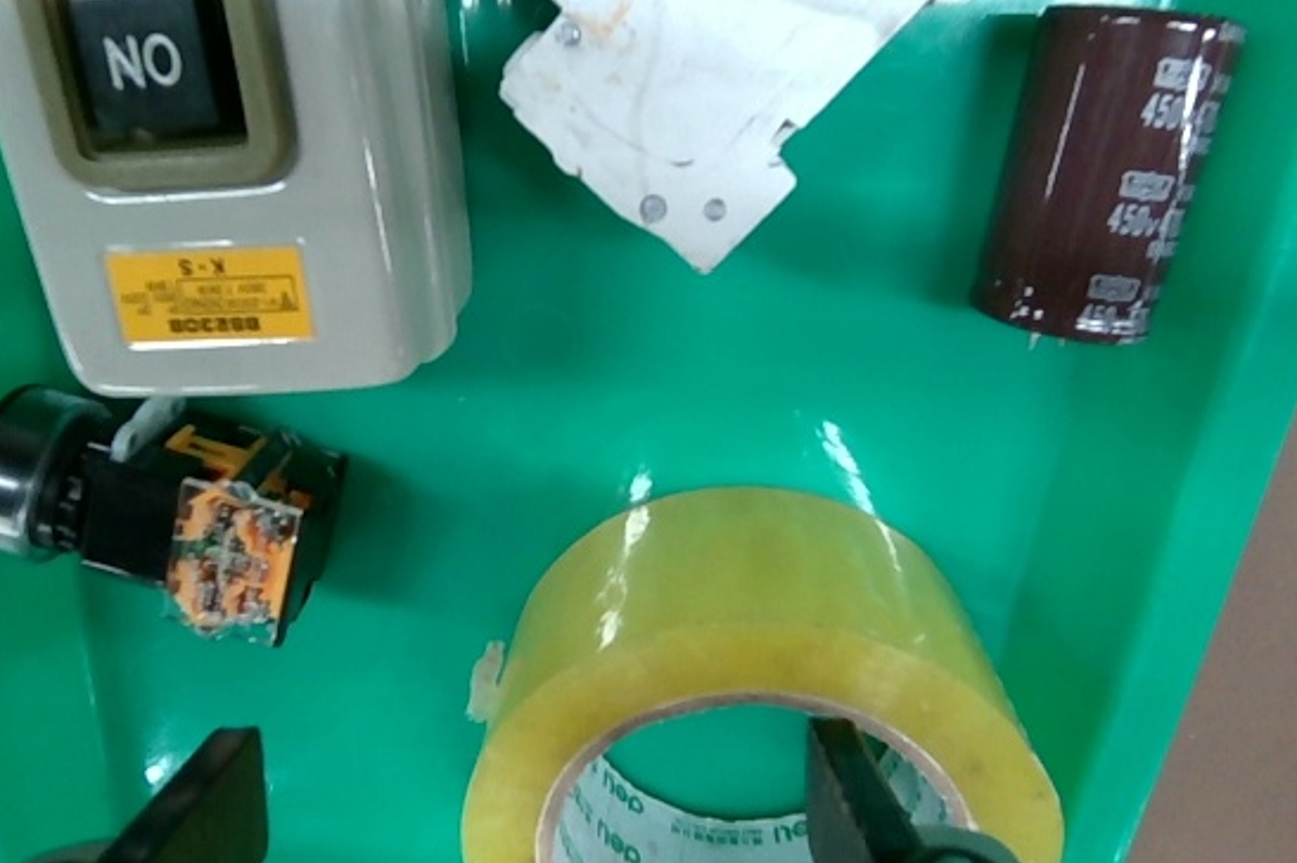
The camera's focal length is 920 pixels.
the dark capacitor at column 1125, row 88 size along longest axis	50 mm
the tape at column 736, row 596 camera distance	160 mm
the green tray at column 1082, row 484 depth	181 mm
